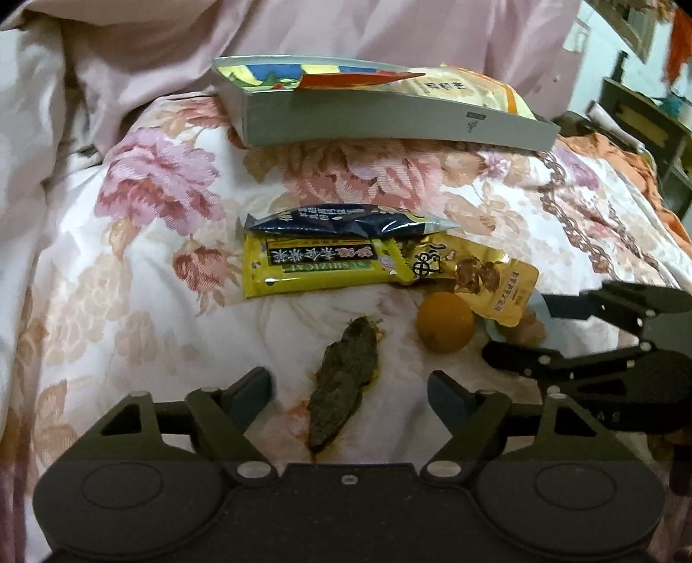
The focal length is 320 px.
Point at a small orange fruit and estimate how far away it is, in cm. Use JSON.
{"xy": [445, 325], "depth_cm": 17.9}
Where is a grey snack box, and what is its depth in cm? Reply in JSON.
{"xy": [265, 118], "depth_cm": 16.3}
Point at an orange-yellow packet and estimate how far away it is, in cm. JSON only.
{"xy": [496, 284], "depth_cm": 20.2}
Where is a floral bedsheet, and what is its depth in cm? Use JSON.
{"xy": [135, 299], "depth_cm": 16.4}
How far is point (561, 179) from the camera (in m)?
0.33
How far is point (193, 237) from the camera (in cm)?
20.4
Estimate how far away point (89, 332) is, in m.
0.15
